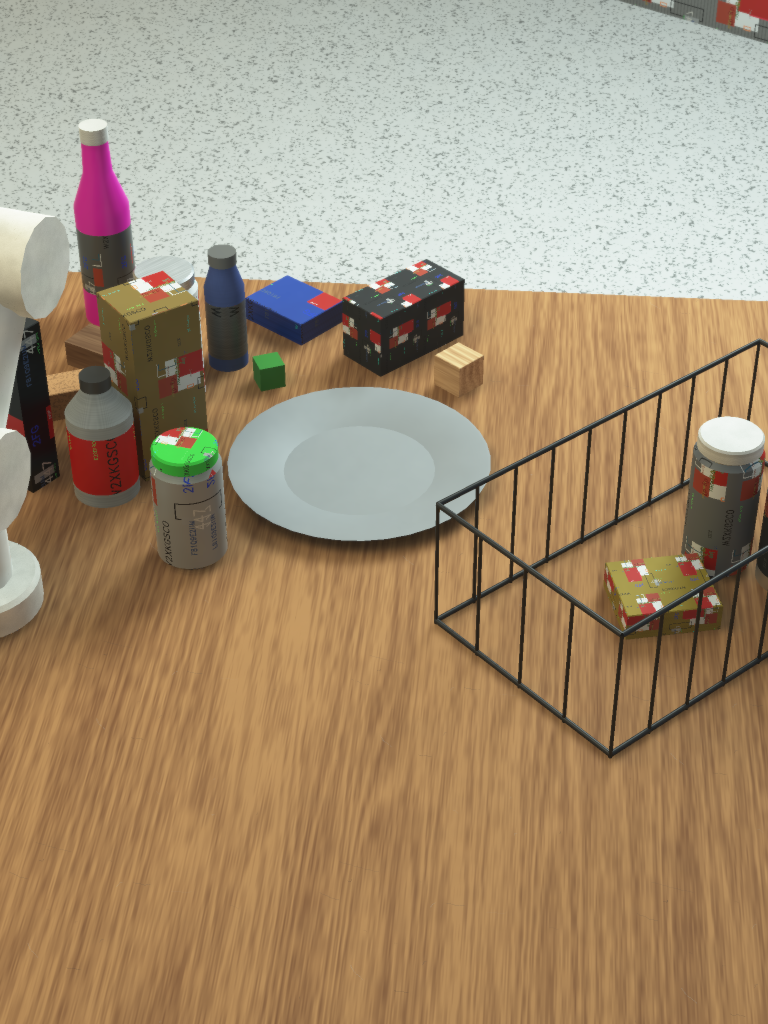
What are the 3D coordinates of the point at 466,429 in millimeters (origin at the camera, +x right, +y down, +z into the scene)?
(84, -84, 1897)

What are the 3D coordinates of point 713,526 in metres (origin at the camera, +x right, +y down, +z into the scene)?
(0.298, 0.013, 1.689)

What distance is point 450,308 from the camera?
2.029 meters

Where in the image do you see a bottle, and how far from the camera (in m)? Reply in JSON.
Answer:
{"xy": [101, 219], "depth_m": 2.002}

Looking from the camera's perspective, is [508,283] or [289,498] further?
[508,283]

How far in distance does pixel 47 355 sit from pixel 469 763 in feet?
2.506

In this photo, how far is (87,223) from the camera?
2.008 meters

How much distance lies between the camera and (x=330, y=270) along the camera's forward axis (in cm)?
353.1

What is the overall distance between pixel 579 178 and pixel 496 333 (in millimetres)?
1841

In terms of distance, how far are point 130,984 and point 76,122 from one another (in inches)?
116.93

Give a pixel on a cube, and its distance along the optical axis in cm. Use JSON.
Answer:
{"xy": [269, 371], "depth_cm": 196.9}

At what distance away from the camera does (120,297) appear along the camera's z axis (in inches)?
69.95

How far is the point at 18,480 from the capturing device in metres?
1.622

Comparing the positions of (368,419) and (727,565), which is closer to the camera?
(727,565)

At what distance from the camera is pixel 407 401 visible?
193.9 cm

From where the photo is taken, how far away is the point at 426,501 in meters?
1.812

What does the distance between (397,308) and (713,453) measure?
1.500ft

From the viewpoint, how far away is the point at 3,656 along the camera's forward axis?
1.647 metres

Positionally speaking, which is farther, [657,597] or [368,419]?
[368,419]
